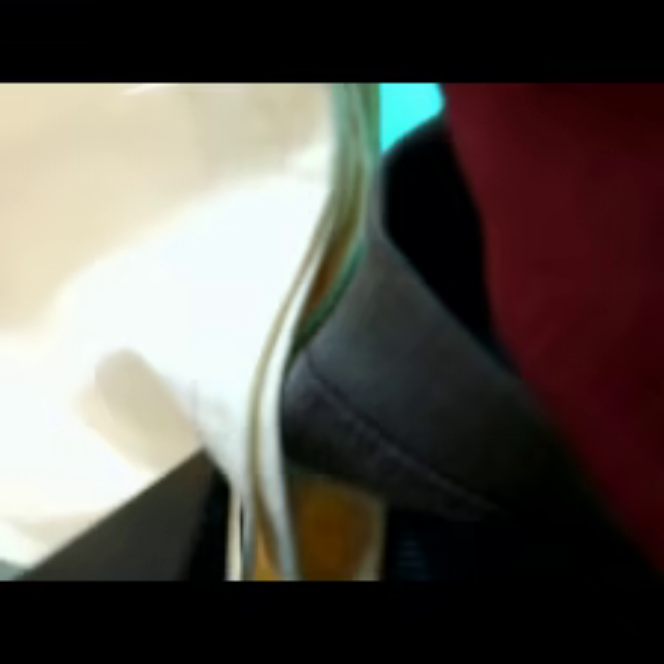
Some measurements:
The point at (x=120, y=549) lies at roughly 4.2 in from the camera.
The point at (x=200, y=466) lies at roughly 5.5 in from the camera.
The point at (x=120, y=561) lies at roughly 4.0 in from the camera.
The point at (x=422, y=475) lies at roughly 3.8 in from the camera.
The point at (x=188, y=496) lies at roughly 5.0 in from the camera.
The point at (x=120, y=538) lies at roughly 4.3 in from the camera.
